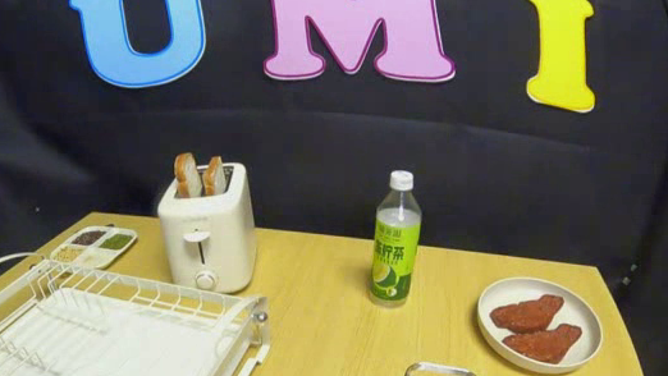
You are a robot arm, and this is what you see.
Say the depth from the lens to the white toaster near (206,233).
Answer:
Approx. 544 millimetres.
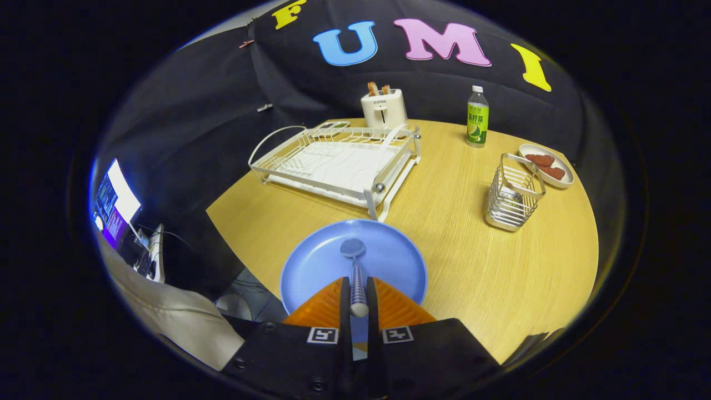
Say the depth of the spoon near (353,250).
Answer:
Approx. 265 millimetres.
